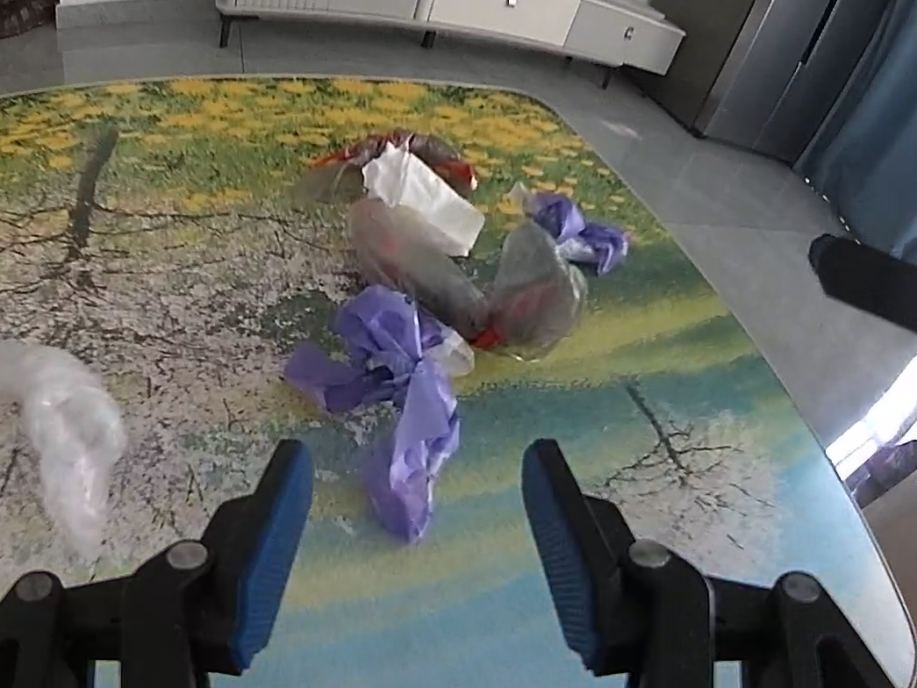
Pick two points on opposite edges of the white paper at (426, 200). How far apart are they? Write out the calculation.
Physical size ≈ 7.3 cm
Opposite edges: (374, 159), (475, 240)
Size in the image = √((475 - 374)² + (240 - 159)²) = 129 px
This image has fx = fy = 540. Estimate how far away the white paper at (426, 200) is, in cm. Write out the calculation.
Depth = focal length · physical size / size in the image = 540 · 7.3 / 129 = 30.6 cm
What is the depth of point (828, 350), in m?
1.210
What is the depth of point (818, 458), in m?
0.250
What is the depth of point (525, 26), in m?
1.702
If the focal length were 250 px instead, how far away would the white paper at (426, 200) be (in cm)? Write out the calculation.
Depth = focal length · physical size / size in the image = 250 · 7.3 / 129 = 14.1 cm
